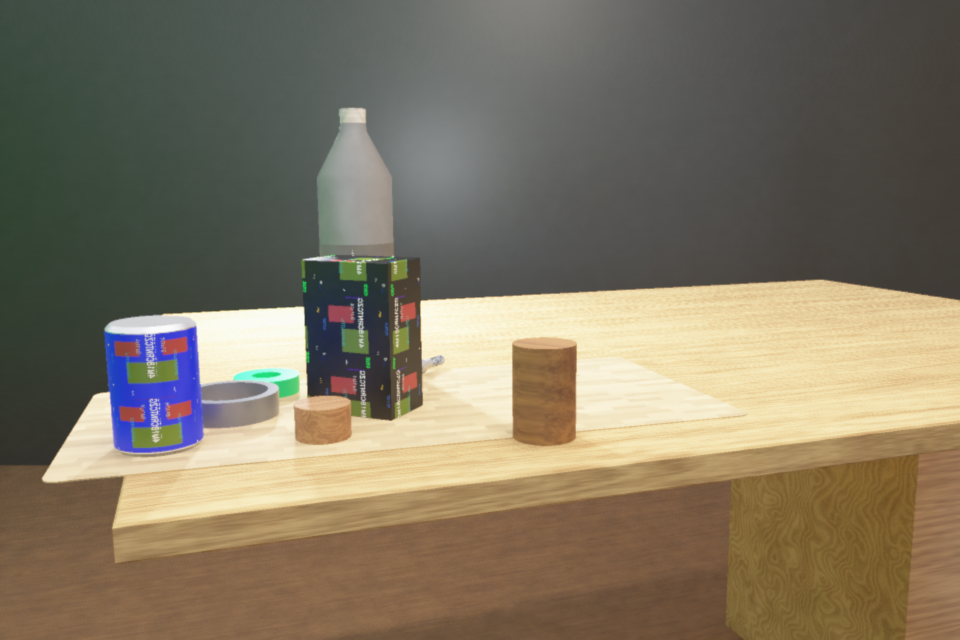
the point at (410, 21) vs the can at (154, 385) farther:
The point at (410, 21)
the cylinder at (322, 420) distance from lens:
73.9 centimetres
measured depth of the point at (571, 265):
315.0 centimetres
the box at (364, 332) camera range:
81.2 centimetres
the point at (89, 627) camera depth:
208.9 centimetres
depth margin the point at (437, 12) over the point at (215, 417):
222.2 centimetres
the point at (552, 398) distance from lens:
72.8 centimetres
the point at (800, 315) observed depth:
144.0 centimetres
